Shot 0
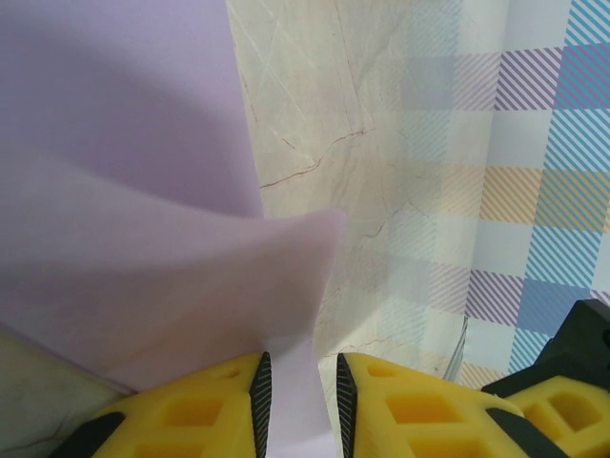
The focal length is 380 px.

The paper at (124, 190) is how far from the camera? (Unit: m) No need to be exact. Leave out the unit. 0.06
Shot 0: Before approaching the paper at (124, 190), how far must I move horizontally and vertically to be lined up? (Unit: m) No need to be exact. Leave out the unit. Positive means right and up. (-0.03, 0.05)
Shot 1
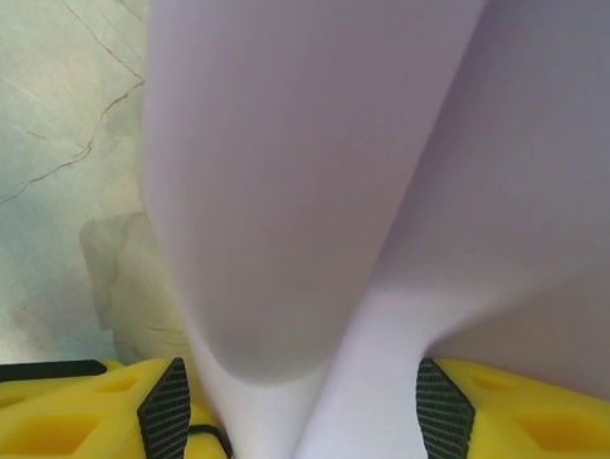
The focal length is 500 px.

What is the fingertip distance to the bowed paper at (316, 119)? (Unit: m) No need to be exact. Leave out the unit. 0.05
